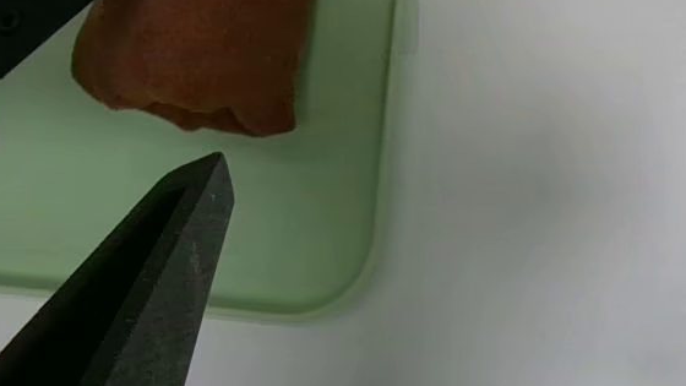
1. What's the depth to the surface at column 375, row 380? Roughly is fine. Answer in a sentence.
It's 12 in away.
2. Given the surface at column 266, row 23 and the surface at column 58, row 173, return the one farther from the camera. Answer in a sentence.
That would be the surface at column 58, row 173.
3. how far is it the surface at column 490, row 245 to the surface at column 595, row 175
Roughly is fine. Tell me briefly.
About 2 in, straight-line.
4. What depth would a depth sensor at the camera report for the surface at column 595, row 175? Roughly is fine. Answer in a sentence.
It's about 11 in away.
